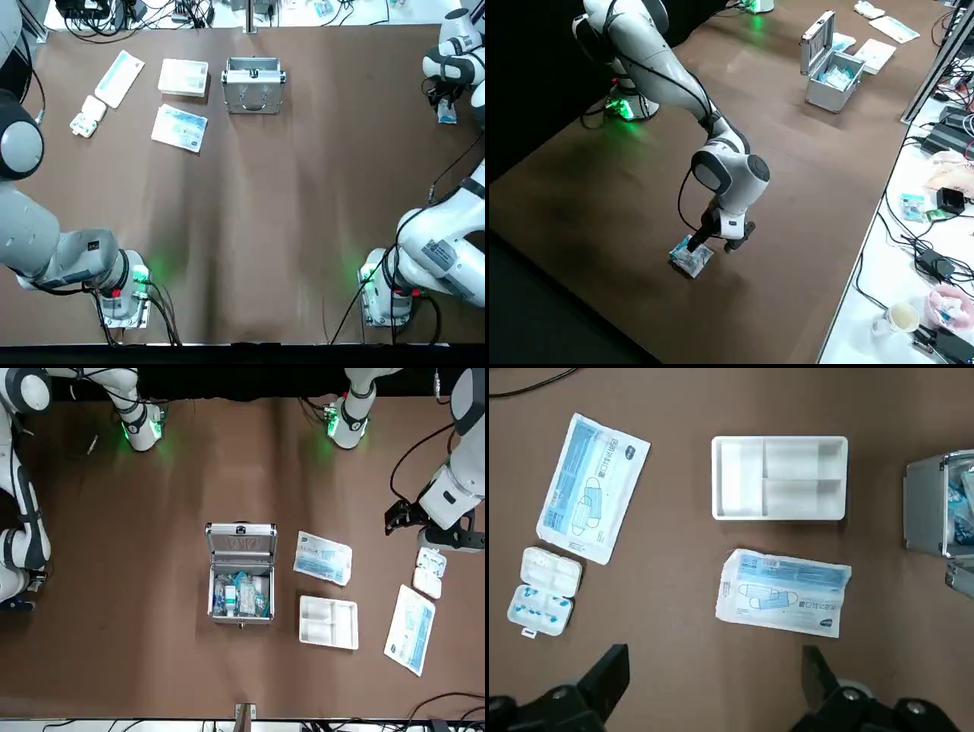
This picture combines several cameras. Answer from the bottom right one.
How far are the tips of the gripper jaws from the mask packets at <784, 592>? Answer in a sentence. Distance is 41.7cm.
